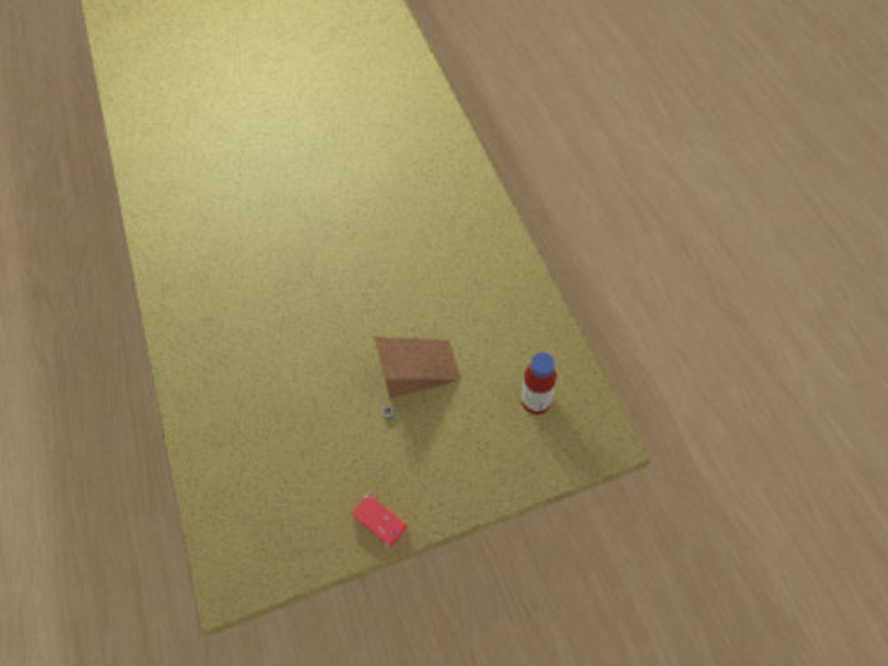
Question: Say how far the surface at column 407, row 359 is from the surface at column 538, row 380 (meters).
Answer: 0.195

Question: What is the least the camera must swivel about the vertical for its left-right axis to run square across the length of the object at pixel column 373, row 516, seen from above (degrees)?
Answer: 46

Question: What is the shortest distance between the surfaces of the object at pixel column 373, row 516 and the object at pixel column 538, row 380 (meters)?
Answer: 0.231

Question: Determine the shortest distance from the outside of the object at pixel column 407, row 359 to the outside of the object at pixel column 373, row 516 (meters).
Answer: 0.146

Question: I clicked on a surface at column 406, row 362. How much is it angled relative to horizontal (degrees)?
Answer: 31

